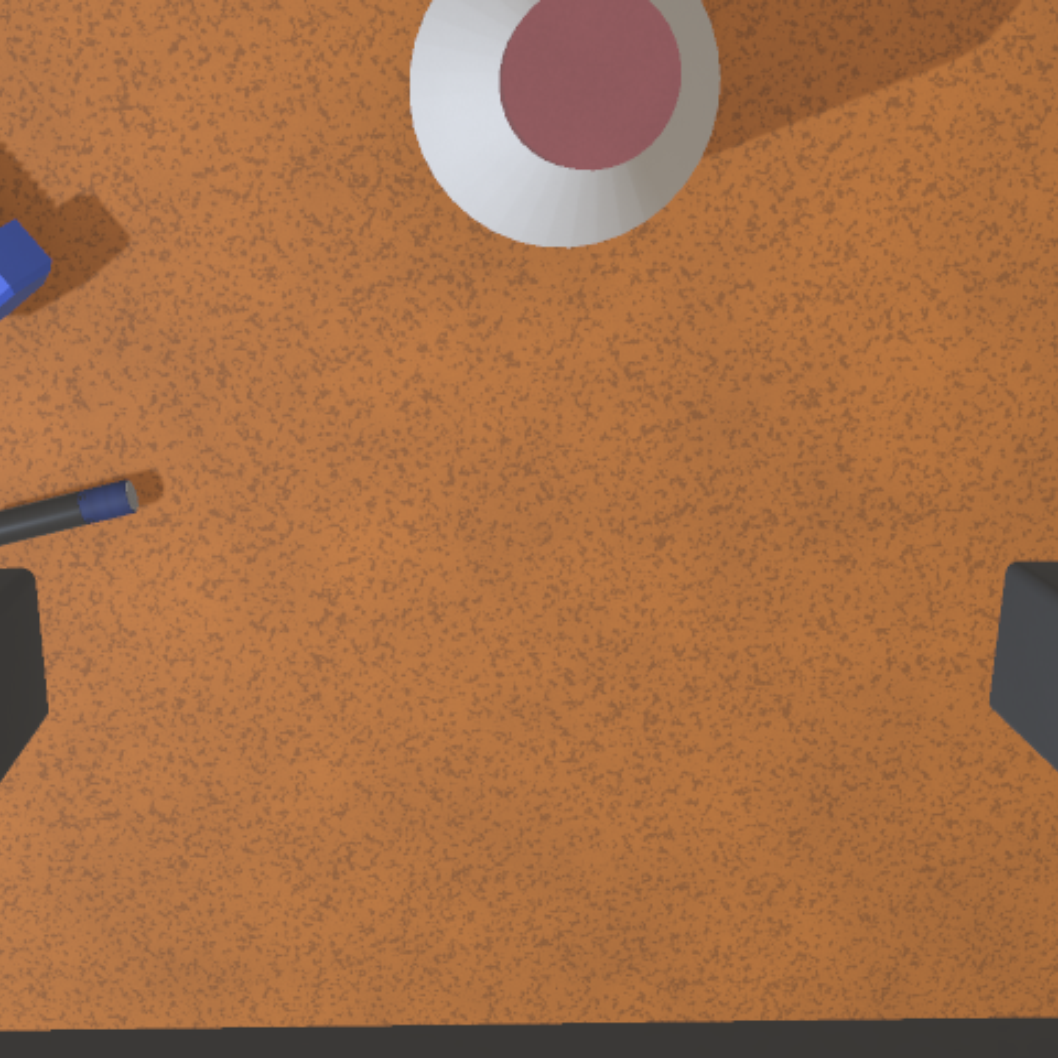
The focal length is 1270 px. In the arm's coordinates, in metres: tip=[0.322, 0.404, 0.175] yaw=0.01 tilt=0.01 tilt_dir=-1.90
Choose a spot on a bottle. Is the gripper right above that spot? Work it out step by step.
Bottle: at (565, 111)
Going straight down, the gripper lands at: (465, 327)
Error right in the picture ≈ 0.014 m
Error up in the picture ≈ 0.057 m
Picture right, in the arm's axes = (cos(yaw), sin(yaw)) = (cos(0.01), sin(0.01)) = (1.000, 0.010)
Picture up, in the arm's axes = (-sin(yaw), cos(yaw)) = (-0.010, 1.000)
Move = error right · picture right + error up · picture up = 0.014 · (1.000, 0.010) + 0.057 · (-0.010, 1.000) = (0.013, 0.057) m
Target = tip + move = (0.322, 0.404) + (0.013, 0.057) = (0.335, 0.461) m
Length of the move = √(0.013² + 0.057²) = 0.058 m
Lined up (within 0.02 m)? 0.058 ≥ 0.02, so no
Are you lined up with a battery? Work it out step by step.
Battery: at (62, 512)
Going straight down, the gripper lands at: (465, 327)
Error right in the picture ≈ -0.120 m
Error up in the picture ≈ -0.053 m
Picture right, in the arm's axes = (cos(yaw), sin(yaw)) = (cos(0.01), sin(0.01)) = (1.000, 0.010)
Picture up, in the arm's axes = (-sin(yaw), cos(yaw)) = (-0.010, 1.000)
Move = error right · picture right + error up · picture up = -0.120 · (1.000, 0.010) + (-0.053) · (-0.010, 1.000) = (-0.119, -0.054) m
Target = tip + move = (0.322, 0.404) + (-0.119, -0.054) = (0.203, 0.350) m
Length of the move = √((-0.119)² + (-0.054)²) = 0.131 m
Lined up (within 0.02 m)? 0.131 ≥ 0.02, so no
